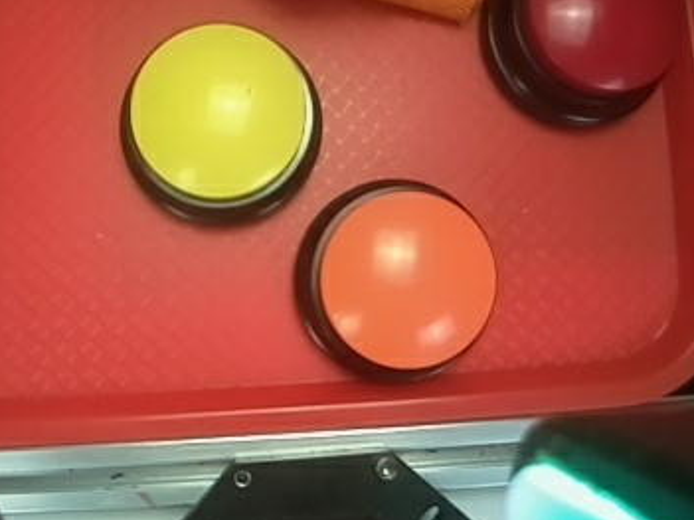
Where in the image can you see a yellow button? (222,115)
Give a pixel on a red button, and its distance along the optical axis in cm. (584,18), 27 centimeters
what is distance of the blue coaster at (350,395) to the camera blue coaster not found
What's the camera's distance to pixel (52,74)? 28 centimeters
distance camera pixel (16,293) 27 centimeters
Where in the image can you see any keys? not in frame
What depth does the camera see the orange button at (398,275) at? 26 centimeters
